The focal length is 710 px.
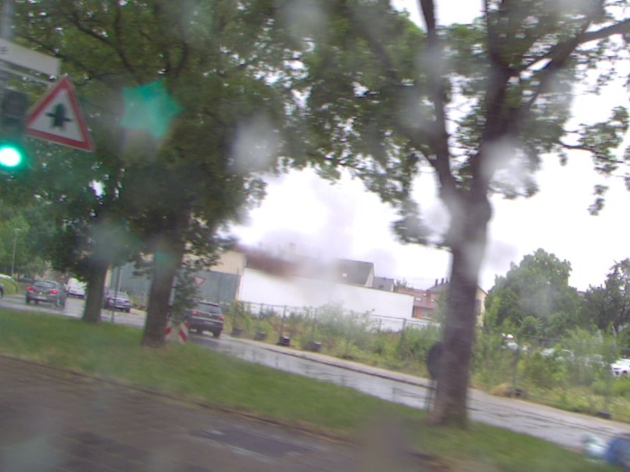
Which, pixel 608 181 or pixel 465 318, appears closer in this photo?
pixel 465 318

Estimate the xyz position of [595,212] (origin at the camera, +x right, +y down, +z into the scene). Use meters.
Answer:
(5.33, -0.47, 13.07)

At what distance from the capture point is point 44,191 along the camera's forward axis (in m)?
21.9

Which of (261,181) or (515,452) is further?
(261,181)

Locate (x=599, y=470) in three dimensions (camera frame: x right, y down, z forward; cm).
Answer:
(302, 240, 704)

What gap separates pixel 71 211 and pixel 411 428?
18.1 metres

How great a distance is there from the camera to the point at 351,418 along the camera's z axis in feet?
28.4

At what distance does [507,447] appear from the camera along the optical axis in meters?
7.79

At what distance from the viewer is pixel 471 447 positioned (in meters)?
7.21

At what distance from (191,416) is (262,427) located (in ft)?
2.68

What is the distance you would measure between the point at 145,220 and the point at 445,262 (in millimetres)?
8633

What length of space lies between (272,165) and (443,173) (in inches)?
351

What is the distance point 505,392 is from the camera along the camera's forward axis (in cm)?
2125

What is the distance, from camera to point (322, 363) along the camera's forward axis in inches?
1088

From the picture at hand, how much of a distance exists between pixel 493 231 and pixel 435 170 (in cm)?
109

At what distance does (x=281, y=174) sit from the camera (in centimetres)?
1824

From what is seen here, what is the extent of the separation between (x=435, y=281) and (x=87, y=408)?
14.1 feet

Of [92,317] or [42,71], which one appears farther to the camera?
[92,317]

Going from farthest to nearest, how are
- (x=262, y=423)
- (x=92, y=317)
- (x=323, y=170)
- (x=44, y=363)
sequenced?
1. (x=92, y=317)
2. (x=323, y=170)
3. (x=44, y=363)
4. (x=262, y=423)

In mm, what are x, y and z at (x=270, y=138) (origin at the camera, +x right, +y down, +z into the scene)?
(-802, -1823, 14822)

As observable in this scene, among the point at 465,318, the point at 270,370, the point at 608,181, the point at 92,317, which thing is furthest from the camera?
the point at 92,317

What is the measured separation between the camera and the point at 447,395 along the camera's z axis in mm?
8906

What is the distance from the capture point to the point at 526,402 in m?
20.3
